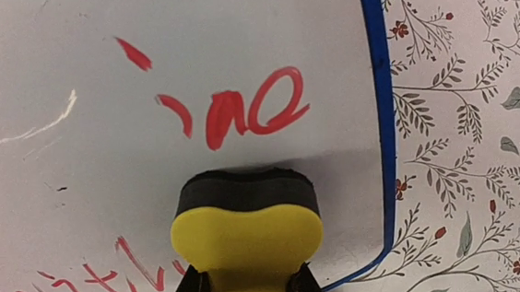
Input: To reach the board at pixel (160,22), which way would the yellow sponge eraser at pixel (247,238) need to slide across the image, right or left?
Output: left
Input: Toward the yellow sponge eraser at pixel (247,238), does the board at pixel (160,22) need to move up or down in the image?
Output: down
